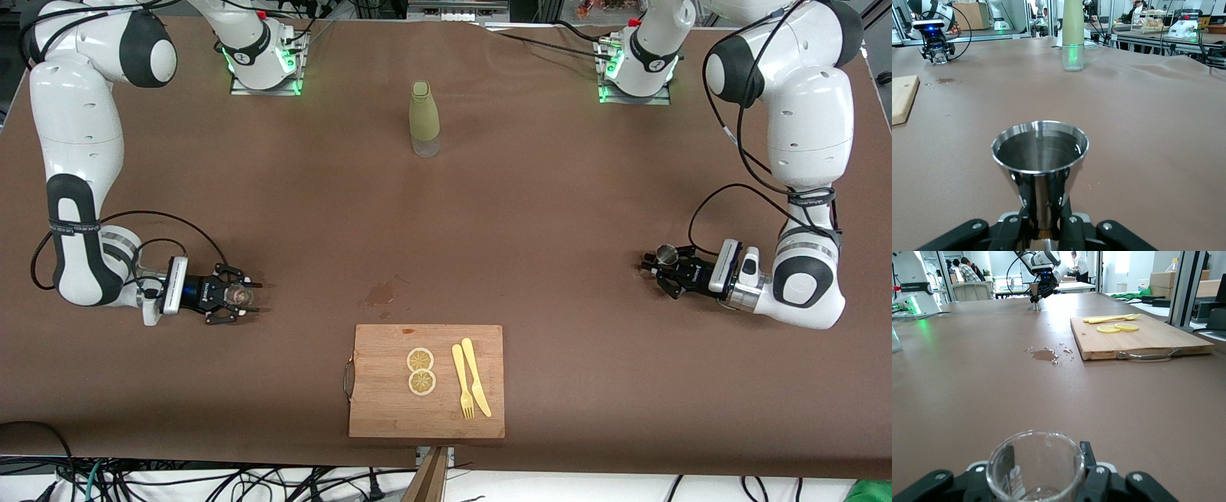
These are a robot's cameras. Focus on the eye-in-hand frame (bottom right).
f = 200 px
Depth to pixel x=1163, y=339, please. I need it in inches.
15.9 inches
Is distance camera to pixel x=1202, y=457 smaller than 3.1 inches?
no
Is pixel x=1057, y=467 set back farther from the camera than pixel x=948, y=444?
no
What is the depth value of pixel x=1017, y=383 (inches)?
12.1 inches
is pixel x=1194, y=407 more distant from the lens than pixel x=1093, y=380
no
